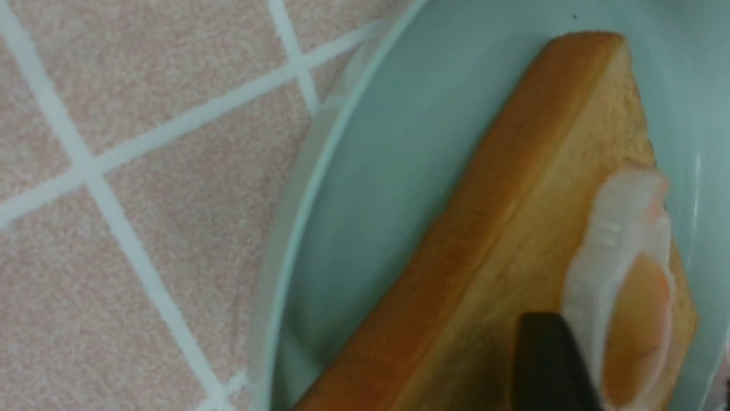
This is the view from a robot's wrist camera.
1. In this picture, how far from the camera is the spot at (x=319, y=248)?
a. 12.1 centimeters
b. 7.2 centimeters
a
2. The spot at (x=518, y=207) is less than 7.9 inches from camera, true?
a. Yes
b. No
a
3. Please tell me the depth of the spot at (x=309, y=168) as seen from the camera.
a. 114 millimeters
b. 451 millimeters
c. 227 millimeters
a
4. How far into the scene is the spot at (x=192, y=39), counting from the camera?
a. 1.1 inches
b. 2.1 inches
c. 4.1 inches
c
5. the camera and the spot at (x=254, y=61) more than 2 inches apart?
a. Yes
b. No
a
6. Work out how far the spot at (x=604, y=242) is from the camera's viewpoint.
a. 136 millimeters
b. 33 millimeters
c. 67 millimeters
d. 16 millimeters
a
